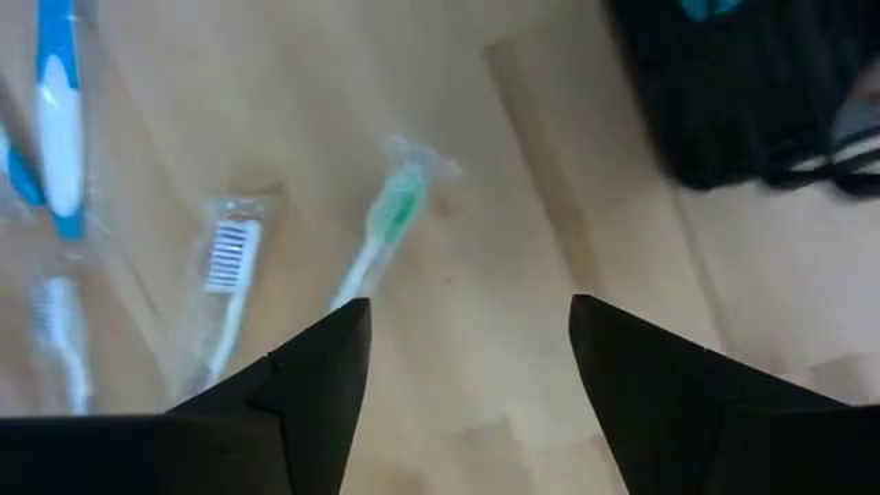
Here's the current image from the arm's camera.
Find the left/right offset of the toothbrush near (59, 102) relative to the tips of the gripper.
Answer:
Should be 15.8 centimetres to the left.
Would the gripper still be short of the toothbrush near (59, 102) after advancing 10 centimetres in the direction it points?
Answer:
No
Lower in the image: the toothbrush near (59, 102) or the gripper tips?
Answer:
In the image, the gripper tips appear lower than the toothbrush near (59, 102).
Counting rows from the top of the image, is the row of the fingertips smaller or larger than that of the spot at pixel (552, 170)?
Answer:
The row number is larger for the fingertips.
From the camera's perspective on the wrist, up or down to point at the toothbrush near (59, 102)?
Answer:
It's up.
